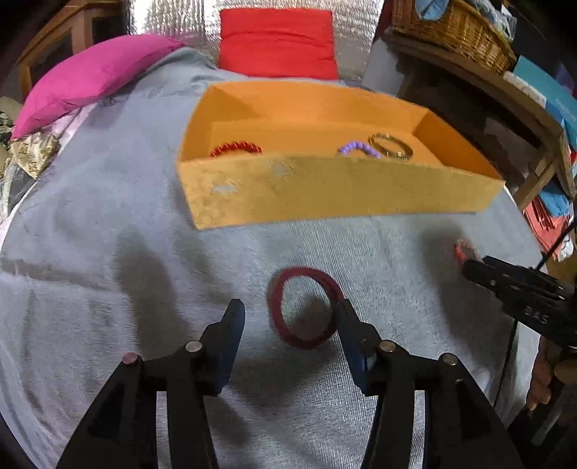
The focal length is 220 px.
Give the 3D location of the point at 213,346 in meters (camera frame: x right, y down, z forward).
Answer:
(-0.029, 0.039, 0.077)

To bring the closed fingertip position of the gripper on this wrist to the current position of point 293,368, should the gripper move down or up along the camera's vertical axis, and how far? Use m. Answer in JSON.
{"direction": "down", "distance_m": 0.036}

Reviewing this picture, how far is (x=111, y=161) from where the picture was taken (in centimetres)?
20.8

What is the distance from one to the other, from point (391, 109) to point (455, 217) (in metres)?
0.204

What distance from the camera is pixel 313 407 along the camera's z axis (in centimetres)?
10.3

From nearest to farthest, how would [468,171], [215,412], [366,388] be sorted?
[366,388] → [215,412] → [468,171]

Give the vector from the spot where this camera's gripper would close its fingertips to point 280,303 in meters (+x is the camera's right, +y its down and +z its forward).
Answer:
(-0.005, 0.001, 0.008)

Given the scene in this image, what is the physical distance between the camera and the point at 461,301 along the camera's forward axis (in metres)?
0.147

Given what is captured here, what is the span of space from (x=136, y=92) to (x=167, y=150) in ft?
0.902

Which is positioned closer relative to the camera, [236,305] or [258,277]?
[236,305]

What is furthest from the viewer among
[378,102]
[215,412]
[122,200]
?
[378,102]

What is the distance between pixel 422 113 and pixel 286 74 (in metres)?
0.442

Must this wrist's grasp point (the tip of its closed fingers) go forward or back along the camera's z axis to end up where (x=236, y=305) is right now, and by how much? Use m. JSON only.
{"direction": "back", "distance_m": 0.020}

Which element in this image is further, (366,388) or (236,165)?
(236,165)

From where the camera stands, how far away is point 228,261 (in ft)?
0.498

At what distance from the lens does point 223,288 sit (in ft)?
0.461

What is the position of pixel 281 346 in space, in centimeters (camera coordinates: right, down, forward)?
(-0.4, 5.9, 12.3)

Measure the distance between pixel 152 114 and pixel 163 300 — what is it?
0.346 metres

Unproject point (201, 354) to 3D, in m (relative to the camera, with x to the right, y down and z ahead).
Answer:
(-0.032, 0.039, 0.070)

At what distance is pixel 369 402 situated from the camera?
10.5cm

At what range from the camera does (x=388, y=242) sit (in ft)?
0.561

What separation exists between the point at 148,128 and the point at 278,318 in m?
0.335

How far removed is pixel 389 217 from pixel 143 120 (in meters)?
0.400

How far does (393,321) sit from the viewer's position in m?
0.135

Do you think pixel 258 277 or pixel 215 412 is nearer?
pixel 215 412

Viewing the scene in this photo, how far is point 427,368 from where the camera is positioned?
0.063m

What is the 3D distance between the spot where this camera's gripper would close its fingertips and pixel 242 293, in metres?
0.031
